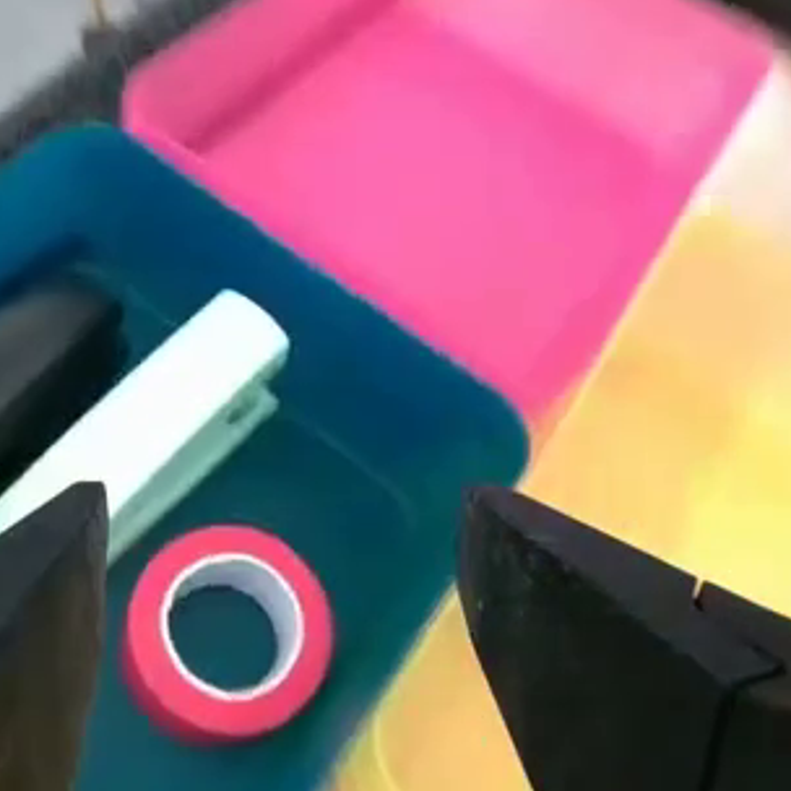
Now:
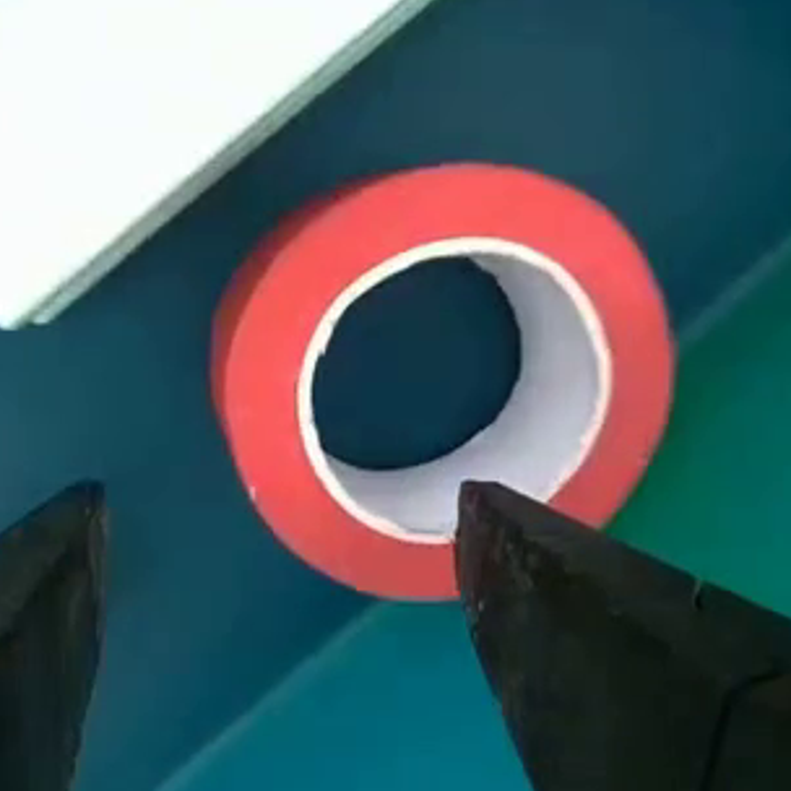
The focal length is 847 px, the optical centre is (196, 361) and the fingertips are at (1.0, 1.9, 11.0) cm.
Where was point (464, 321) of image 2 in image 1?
[242, 617]
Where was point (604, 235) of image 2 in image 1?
[291, 557]
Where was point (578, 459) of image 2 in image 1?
[291, 662]
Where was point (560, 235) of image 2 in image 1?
[272, 554]
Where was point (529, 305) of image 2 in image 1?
[266, 600]
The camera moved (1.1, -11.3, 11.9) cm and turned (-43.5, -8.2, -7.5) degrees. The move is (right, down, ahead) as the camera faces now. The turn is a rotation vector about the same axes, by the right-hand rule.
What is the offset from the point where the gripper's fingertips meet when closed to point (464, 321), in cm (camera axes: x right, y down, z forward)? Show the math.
Match in image 1: (242, 617)
Lens distortion: small
Corrected for the turn = (242, 617) rotated by (43.5, 8.2, 7.5) degrees = (388, -51)
Shift in y = -51 - 321 = -372 px
Pixels from centre = -51 - 361 = -412 px
Depth = (focal length × move down - pixels from centre × move ahead) / shift = (847 × (-11.3) - (-412) × 11.9) / (-372) = (-9571.1 - (-4902.8)) / (-372) = -4668.3 / (-372) = 12.5 cm
Right of the camera = (x - centre x) × depth / focal length = (464 - 196) × 12.5 / 847 = 4.0 cm
Down from the camera = (y - centre y) × depth / focal length = (321 - 361) × 12.5 / 847 = -0.6 cm
Offset = (right, down, depth) - fingertips = (4.0, -0.6, 12.5) - (1.0, 1.9, 11.0) = (3.0, -2.5, 1.5) cm
Between the fingers? no
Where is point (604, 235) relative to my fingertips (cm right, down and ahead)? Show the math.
Match in image 1: (291, 557)
Lens distortion: small
Corrected for the turn = (291, 557) rotated by (43.5, 8.2, 7.5) degrees = (460, -117)
Shift in y = -117 - 235 = -352 px
Pixels from centre = -117 - 361 = -478 px
Depth = (focal length × move down - pixels from centre × move ahead) / shift = (847 × (-11.3) - (-478) × 11.9) / (-352) = (-9571.1 - (-5688.2)) / (-352) = -3882.9 / (-352) = 11.0 cm
Right of the camera = (x - centre x) × depth / focal length = (604 - 196) × 11.0 / 847 = 5.3 cm
Down from the camera = (y - centre y) × depth / focal length = (235 - 361) × 11.0 / 847 = -1.6 cm
Offset = (right, down, depth) - fingertips = (5.3, -1.6, 11.0) - (1.0, 1.9, 11.0) = (4.3, -3.5, 0.0) cm
Between the fingers? no
